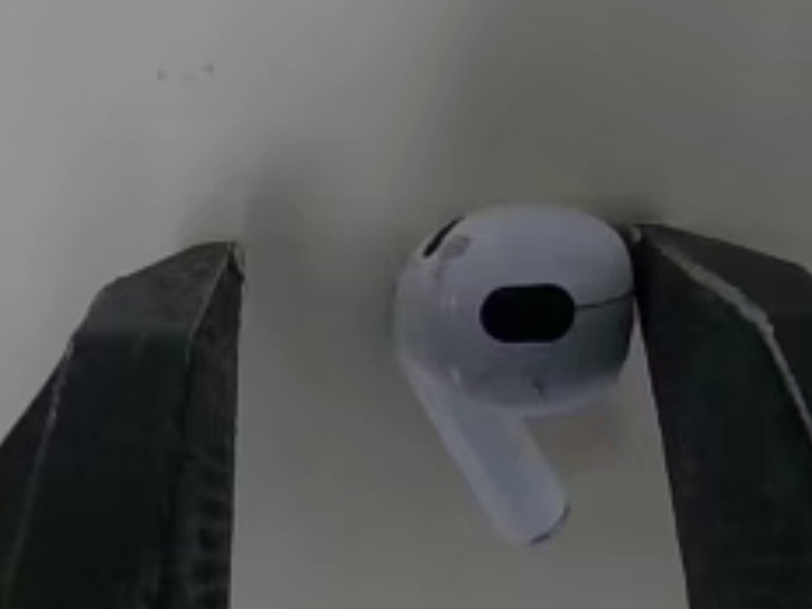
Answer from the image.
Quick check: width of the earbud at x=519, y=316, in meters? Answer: 0.016 meters
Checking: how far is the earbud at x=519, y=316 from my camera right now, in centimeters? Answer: 10.5 centimeters
